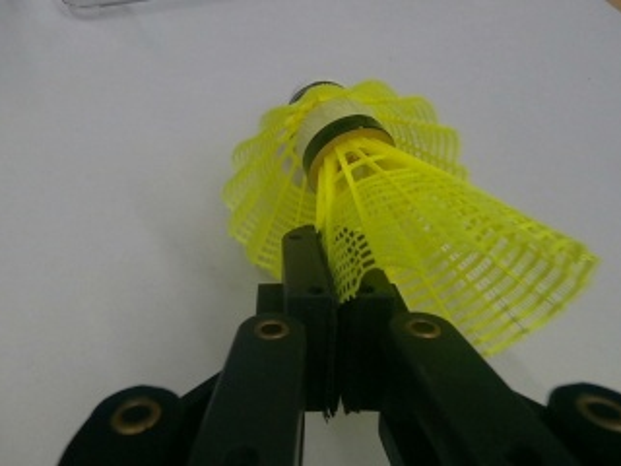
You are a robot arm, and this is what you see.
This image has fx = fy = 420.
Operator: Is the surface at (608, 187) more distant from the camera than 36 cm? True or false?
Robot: false
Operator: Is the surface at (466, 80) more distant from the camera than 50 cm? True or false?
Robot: false
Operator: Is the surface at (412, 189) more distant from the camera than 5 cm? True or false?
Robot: true
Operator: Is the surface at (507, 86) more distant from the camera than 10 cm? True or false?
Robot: true
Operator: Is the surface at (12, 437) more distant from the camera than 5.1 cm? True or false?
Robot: true
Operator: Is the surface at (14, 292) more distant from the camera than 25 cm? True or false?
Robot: false
